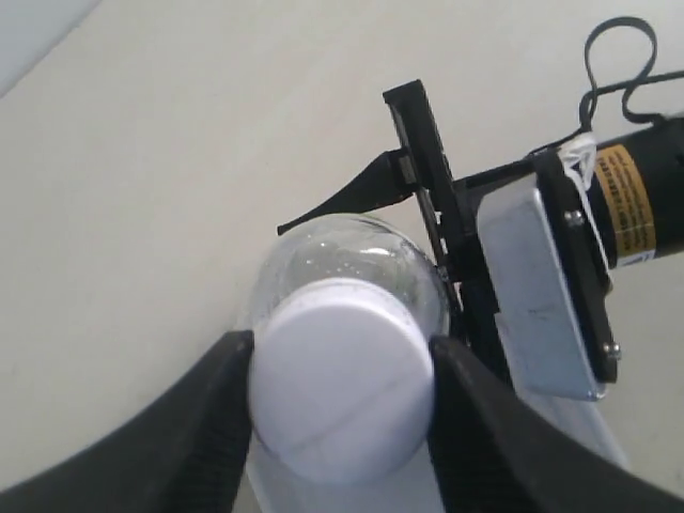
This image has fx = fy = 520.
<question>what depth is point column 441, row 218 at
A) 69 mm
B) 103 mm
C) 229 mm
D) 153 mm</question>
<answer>C) 229 mm</answer>
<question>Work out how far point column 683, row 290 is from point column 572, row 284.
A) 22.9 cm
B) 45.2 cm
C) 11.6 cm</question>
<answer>A) 22.9 cm</answer>
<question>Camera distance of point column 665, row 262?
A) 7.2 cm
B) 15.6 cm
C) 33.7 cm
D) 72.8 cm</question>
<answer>C) 33.7 cm</answer>
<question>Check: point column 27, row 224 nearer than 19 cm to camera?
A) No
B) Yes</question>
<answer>A) No</answer>
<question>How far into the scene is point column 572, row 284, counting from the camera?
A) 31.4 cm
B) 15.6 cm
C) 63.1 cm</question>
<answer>B) 15.6 cm</answer>
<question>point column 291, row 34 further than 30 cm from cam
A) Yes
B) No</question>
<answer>A) Yes</answer>
